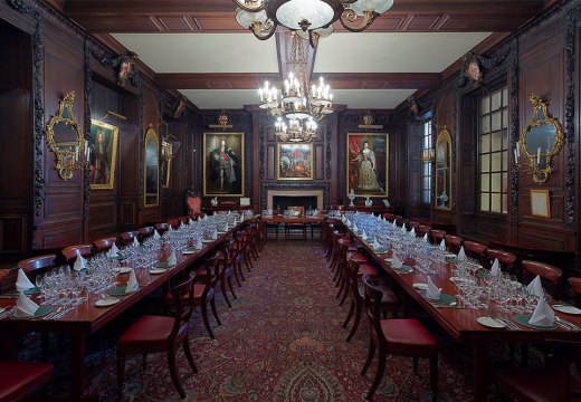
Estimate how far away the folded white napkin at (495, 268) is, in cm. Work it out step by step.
Opposite edges: (495, 258), (497, 275)
True span ≈ 16.8 cm
Apparent span = sqrt((497 - 495)^2 + (275 - 258)^2) = 17 px
Focal length ≈ 330 px
Depth = focal length * true span / apparent span = 330 * 16.8 / 17 = 326.1 cm
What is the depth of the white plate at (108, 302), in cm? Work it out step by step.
Opposite edges: (94, 304), (119, 299)
True span ≈ 19.7 cm
Apparent span = sqrt((119 - 94)^2 + (304 - 299)^2) = 25 px
Depth = focal length * true span / apparent span = 330 * 19.7 / 25 = 260.0 cm
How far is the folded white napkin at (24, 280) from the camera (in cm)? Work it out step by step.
Opposite edges: (21, 268), (21, 291)
True span ≈ 20.3 cm
Apparent span = 291 - 268 = 23 px
Depth = focal length * true span / apparent span = 330 * 20.3 / 23 = 291.3 cm
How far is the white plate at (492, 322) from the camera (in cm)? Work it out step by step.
Opposite edges: (476, 319), (505, 326)
True span ≈ 19.5 cm
Apparent span = sqrt((505 - 476)^2 + (326 - 319)^2) = 30 px
Depth = focal length * true span / apparent span = 330 * 19.5 / 30 = 214.5 cm
